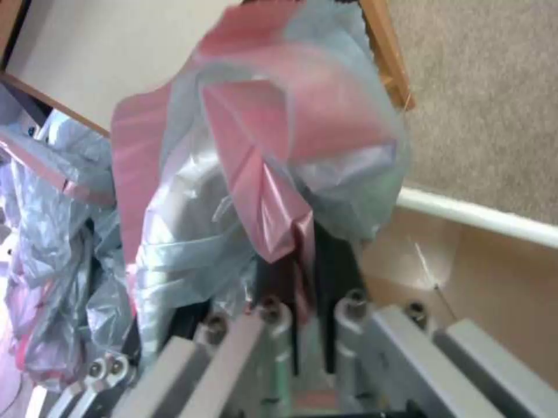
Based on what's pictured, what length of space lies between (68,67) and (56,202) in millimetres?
470

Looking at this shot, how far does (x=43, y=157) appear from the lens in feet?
2.219

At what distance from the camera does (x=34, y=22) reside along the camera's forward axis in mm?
307

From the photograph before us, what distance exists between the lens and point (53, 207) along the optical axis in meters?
0.707

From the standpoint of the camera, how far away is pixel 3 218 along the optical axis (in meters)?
0.852

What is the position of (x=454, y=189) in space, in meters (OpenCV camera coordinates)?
(0.248, -0.022, 0.400)

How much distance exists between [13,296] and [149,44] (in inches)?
30.93

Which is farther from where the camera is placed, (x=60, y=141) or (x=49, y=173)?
(x=60, y=141)

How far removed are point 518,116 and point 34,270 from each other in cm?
104.3

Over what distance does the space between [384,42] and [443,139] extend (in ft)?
0.474

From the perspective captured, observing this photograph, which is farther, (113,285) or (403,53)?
(113,285)

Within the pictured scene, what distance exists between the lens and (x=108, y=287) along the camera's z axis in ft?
2.009

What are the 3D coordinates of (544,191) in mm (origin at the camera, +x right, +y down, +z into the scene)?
(321, -17, 341)

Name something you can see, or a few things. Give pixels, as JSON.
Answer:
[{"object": "garbage bag", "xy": [261, 192]}, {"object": "trash can", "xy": [482, 217]}]

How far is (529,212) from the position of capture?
0.346 meters

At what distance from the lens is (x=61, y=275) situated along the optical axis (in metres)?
0.748

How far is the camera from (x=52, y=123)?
115.4 cm

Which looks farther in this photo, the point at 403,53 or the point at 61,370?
the point at 61,370
